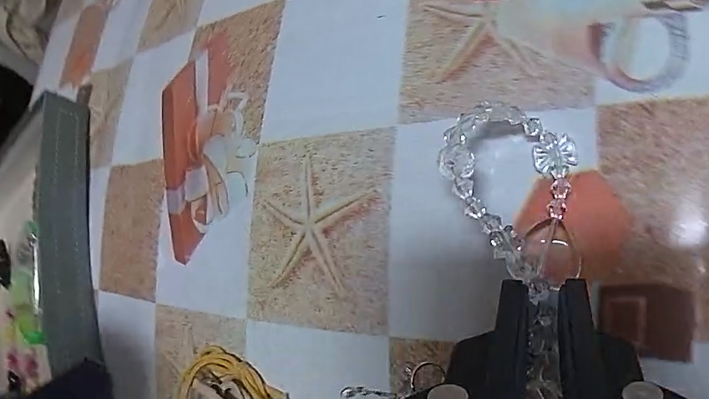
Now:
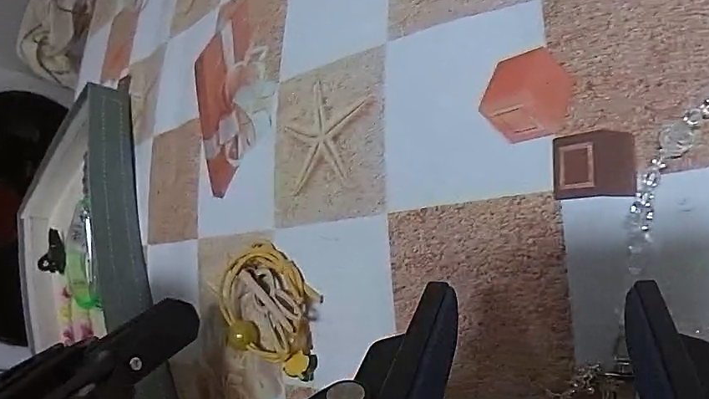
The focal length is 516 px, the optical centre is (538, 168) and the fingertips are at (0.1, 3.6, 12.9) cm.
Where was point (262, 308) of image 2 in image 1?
out of view
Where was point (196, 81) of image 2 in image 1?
[163, 114]
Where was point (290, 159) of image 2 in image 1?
[269, 242]
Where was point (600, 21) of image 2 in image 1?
[666, 149]
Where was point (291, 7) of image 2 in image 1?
[278, 52]
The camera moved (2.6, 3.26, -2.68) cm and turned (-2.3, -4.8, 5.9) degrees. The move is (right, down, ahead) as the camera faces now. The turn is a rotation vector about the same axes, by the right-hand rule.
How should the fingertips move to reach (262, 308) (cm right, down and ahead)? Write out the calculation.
Match in image 1: out of view, so can't triangulate
Estimated depth ≈ 19.4 cm
Right of the camera ≈ -11.9 cm
Down from the camera ≈ 6.1 cm
From the fingertips = (right, down, depth) - fingertips = (-11.9, 6.1, 19.4) - (0.1, 3.6, 12.9) = (-12.0, 2.5, 6.5) cm
Would closing now pinch that exact spot? no
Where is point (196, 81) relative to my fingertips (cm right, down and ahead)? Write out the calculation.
Match in image 1: (163, 114)
Lens distortion: too large to triangulate
Estimated depth ≈ 24.2 cm
Right of the camera ≈ -19.3 cm
Down from the camera ≈ -4.9 cm
From the fingertips = (right, down, depth) - fingertips = (-19.3, -4.9, 24.2) - (0.1, 3.6, 12.9) = (-19.4, -8.5, 11.3) cm
Would closing now pinch that exact spot? no
